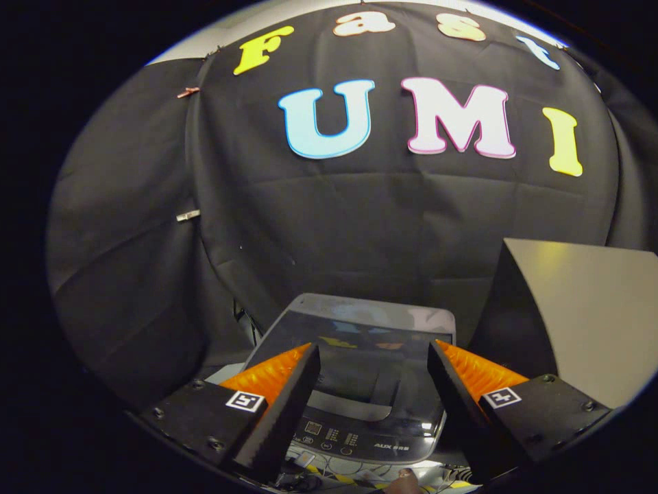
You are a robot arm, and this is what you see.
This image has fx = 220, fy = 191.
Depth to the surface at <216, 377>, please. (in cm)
85 centimetres from the camera.
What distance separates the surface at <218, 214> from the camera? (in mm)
857 millimetres, roughly.
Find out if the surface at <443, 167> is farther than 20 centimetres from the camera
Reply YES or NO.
YES
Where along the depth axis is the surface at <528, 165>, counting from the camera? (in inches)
Roughly 17 inches.
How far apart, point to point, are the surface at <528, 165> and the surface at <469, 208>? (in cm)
About 28 centimetres apart.
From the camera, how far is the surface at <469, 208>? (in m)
0.57 metres.
